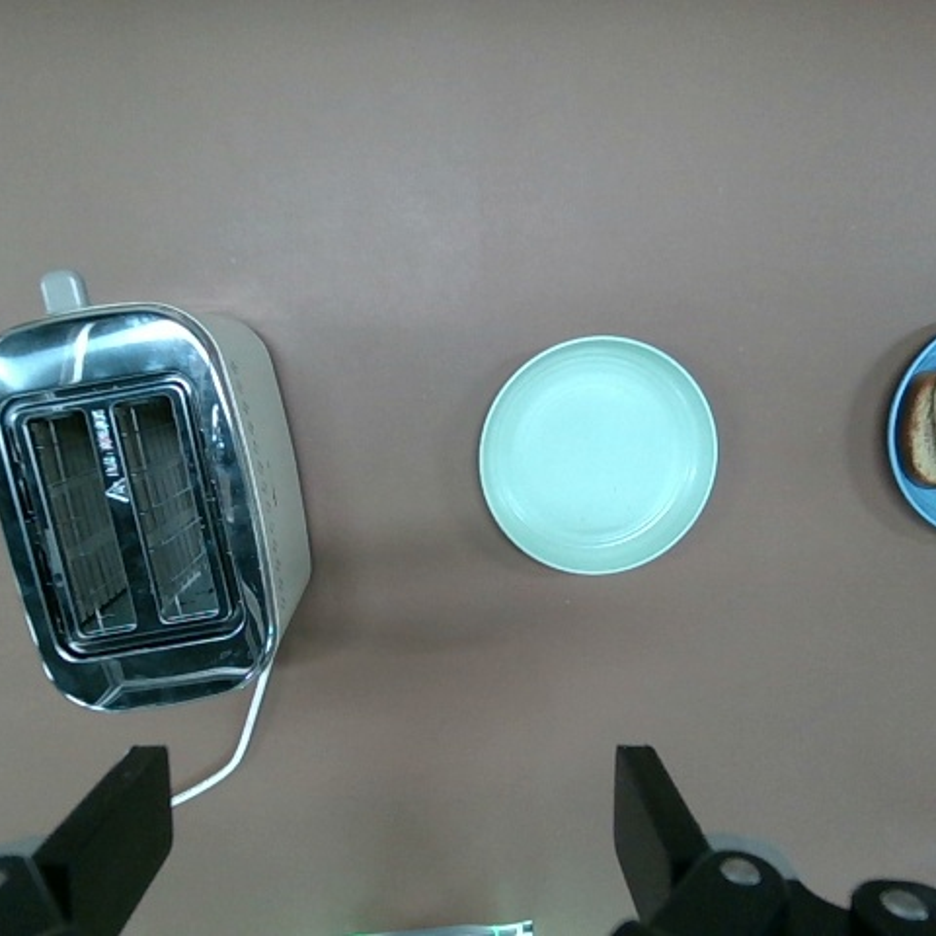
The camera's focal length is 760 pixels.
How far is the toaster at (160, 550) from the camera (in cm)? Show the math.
Physical size ≈ 24.3 cm
Edge pixels: (103, 307), (196, 697)
Size in the image = √((196 − 103)² + (697 − 307)²) = 401 px
Depth = focal length × physical size ÷ size in the image = 760 × 24.3 ÷ 401 = 46.1 cm
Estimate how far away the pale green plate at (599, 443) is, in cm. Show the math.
Physical size ≈ 19.9 cm
Edge pixels: (598, 336), (598, 574)
Size in the image = 574 − 336 = 238 px
Depth = focal length × physical size ÷ size in the image = 760 × 19.9 ÷ 238 = 63.5 cm
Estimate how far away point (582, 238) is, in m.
0.61
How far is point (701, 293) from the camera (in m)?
0.63
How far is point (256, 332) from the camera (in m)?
0.62
